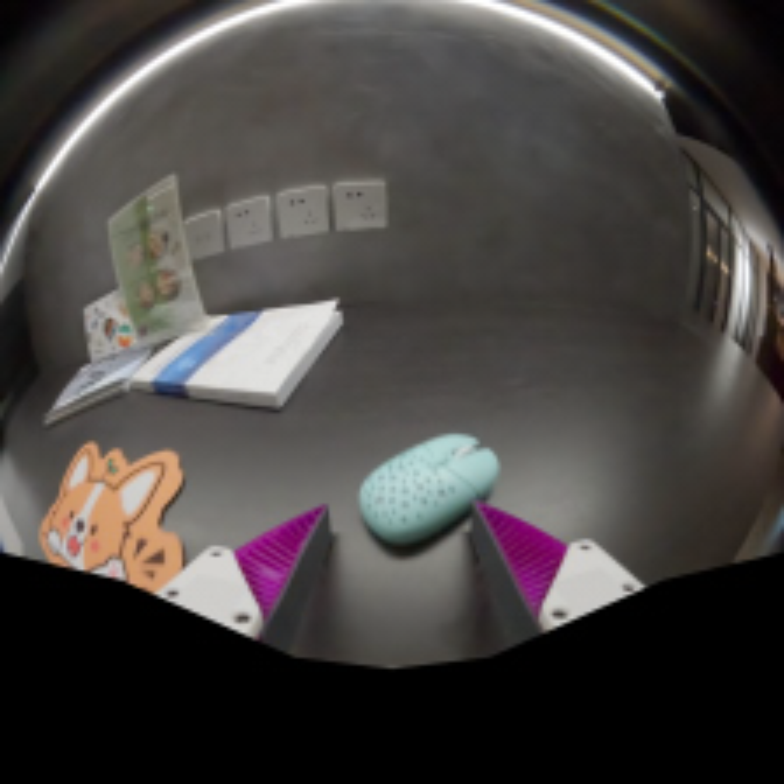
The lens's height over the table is 18.7cm.
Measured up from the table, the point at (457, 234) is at 13.5cm.
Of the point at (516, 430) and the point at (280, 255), the point at (280, 255) is higher.
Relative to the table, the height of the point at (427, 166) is 26.5cm.
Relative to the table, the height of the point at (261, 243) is 14.6cm.
